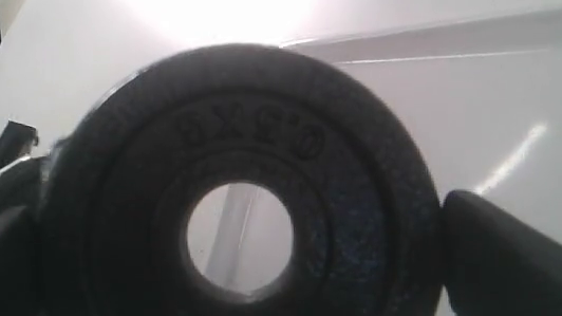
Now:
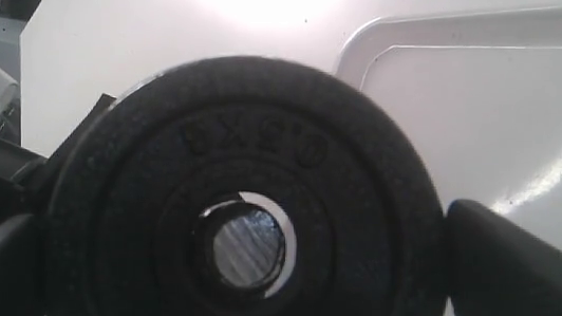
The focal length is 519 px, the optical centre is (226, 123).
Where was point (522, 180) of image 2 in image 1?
hidden
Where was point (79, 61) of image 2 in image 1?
[38, 96]
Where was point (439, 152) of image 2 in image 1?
hidden
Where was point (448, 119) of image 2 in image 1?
hidden
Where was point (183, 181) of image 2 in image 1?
moved
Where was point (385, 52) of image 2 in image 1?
hidden
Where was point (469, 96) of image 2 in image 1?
hidden
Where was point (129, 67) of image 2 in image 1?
[83, 98]
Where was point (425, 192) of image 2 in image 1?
on the gripper
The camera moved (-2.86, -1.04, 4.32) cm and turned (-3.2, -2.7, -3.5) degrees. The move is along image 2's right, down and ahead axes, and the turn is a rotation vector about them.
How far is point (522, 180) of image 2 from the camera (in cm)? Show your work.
Match in image 1: hidden, so can't triangulate
Depth ≈ 22.2 cm
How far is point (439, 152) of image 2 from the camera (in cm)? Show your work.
Match in image 1: hidden, so can't triangulate
Depth ≈ 25.4 cm
